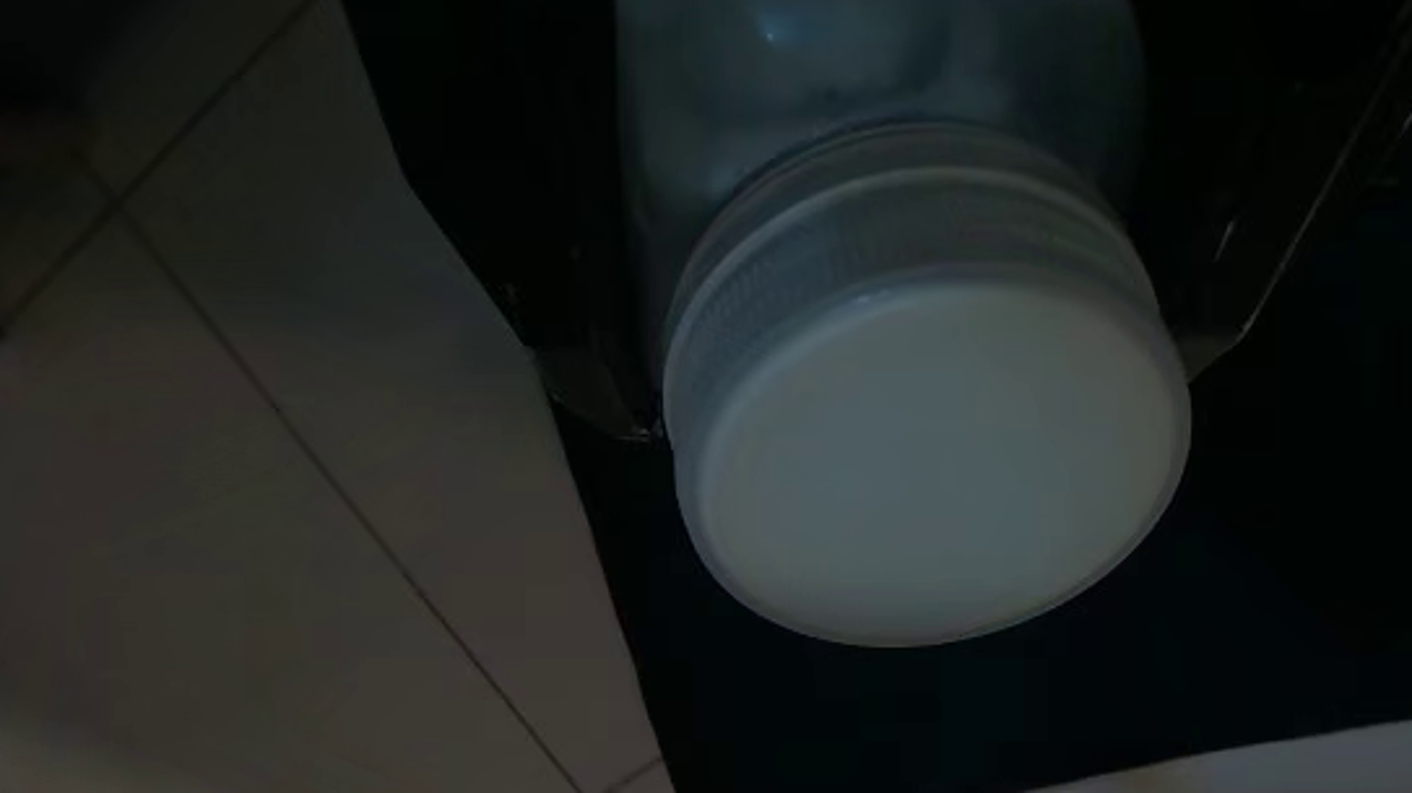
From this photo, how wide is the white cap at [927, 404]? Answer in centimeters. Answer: roughly 3.1 cm
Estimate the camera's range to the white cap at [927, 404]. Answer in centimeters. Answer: roughly 6.1 cm
